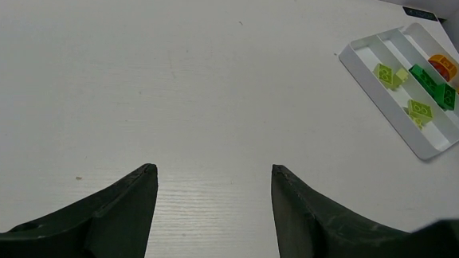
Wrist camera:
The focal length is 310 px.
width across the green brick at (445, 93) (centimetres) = 4
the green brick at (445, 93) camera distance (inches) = 24
